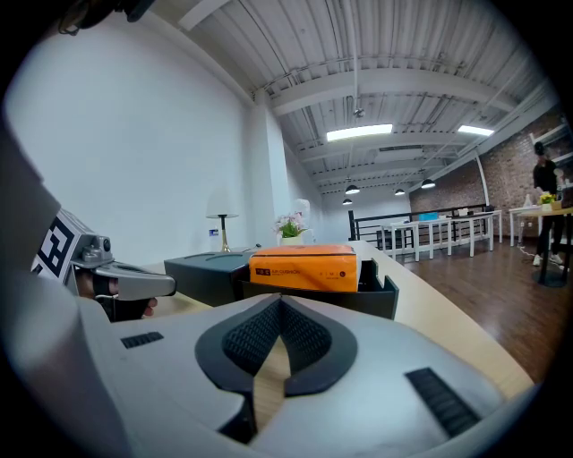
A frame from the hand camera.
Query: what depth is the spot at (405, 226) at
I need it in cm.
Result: 201.2 centimetres
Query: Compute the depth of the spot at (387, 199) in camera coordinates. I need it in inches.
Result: 149.0 inches
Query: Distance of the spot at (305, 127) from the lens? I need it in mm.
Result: 2270 millimetres
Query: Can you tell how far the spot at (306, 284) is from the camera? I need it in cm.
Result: 16.1 centimetres
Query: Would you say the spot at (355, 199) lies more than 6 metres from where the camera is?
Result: No
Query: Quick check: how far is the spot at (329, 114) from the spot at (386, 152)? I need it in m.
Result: 1.970 metres
